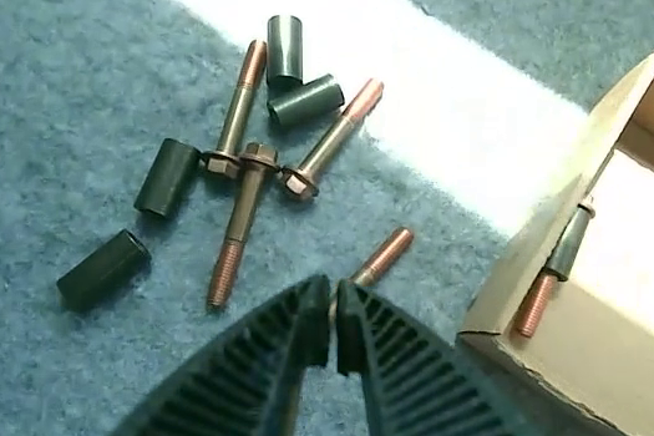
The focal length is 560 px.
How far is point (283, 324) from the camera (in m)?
0.109
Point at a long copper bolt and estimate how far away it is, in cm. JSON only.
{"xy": [223, 162], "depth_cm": 24.9}
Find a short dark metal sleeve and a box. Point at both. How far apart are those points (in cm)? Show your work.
Short dark metal sleeve: pixel (121, 258), depth ≈ 23.2 cm
Box: pixel (644, 341), depth ≈ 26.5 cm
Difference across the image ≈ 23.5 cm
Depth difference = 26.5 - 23.2 = 3.3 cm
Total distance = √(difference across the image² + depth difference²) = √(23.5² + 3.3²) = 23.7 cm
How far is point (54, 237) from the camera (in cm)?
24.3
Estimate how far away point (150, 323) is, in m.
0.238
